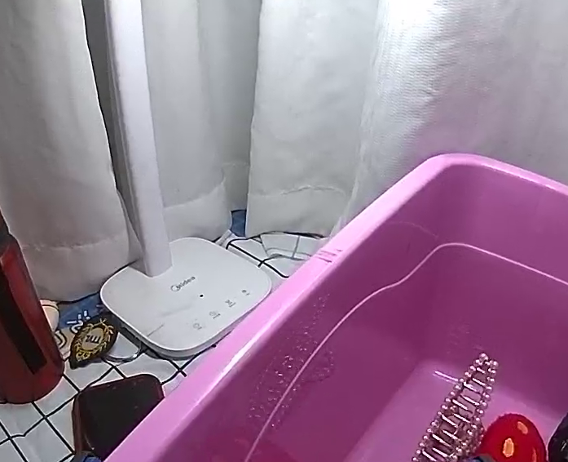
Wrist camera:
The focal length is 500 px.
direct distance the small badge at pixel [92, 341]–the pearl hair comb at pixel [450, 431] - 32.0 cm
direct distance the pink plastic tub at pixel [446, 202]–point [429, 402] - 16.3 cm
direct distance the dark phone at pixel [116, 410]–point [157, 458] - 25.5 cm
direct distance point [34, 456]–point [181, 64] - 35.4 cm
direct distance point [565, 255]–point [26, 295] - 39.8 cm
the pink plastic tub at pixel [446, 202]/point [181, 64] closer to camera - The pink plastic tub at pixel [446, 202]
